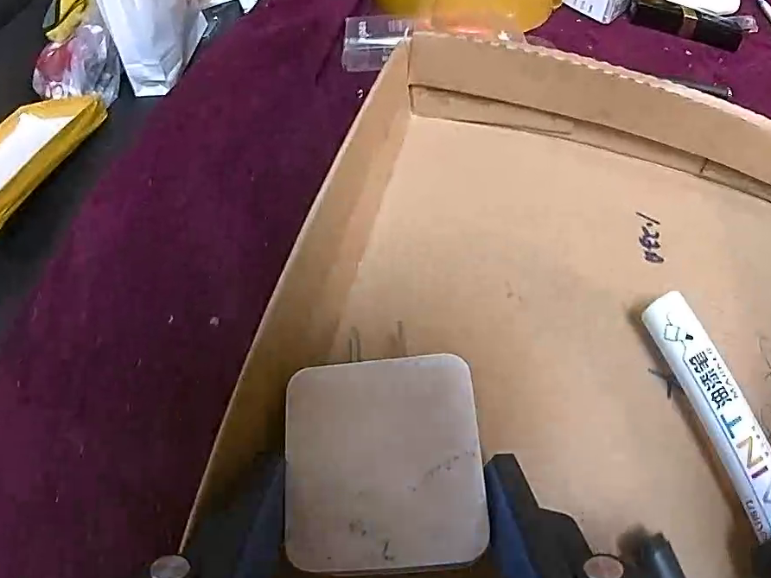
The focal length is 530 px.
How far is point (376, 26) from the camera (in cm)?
22.7
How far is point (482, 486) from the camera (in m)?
0.112
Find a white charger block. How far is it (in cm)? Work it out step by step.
Position in the image: (382, 441)
Opposite edges: (286, 477), (480, 457)
Apparent size = sqrt((480 - 286)**2 + (477 - 457)**2) = 195 px
Real size ~ 4.4 cm
Depth = focal length * real size / apparent size = 530 * 4.4 / 195 = 12.0 cm
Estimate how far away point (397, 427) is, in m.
0.118
